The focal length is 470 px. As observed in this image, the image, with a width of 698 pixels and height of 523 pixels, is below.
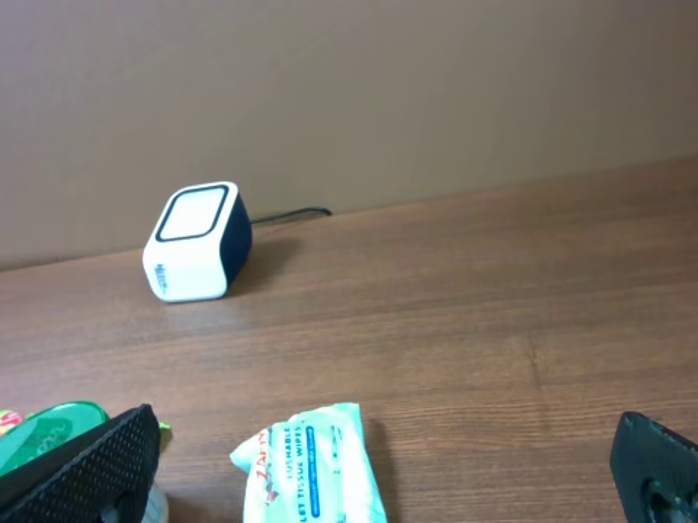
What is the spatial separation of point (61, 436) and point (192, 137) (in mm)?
434

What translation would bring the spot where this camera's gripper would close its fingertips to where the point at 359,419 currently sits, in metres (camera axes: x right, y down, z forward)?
(0.000, 0.062, 0.193)

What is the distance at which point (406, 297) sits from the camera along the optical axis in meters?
0.429

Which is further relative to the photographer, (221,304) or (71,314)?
(71,314)

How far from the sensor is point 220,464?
31.7cm

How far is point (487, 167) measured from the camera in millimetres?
580

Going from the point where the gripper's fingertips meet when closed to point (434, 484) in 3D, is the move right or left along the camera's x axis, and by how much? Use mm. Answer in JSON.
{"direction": "right", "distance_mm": 41}

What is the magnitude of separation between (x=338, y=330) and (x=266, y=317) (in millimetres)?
82

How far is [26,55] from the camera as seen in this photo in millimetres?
574

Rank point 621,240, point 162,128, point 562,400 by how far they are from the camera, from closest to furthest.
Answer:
1. point 562,400
2. point 621,240
3. point 162,128

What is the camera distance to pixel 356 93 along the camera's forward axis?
0.553m

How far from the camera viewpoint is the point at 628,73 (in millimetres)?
504

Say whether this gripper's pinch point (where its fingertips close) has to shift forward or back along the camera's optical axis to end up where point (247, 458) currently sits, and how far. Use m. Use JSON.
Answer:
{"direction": "forward", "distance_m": 0.173}

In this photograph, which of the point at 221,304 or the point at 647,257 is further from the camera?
the point at 221,304

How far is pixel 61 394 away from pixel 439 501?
1.139ft

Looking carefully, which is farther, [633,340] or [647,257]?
[647,257]

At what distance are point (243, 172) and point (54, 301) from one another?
0.917 ft

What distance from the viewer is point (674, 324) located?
31.9cm

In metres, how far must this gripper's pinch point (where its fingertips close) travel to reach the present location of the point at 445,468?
0.201

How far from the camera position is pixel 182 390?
393mm

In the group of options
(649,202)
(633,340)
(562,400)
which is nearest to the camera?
(562,400)

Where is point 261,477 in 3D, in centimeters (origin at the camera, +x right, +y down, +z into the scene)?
(-4.5, 11.1, 24.7)

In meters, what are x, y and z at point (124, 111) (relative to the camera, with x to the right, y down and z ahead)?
(-0.274, -0.184, 0.596)

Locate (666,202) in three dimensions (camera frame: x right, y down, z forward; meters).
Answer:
(0.331, -0.061, 0.464)

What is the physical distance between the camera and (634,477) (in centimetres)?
8.2

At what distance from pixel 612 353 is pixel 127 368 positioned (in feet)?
1.322

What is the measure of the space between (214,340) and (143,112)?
323 millimetres
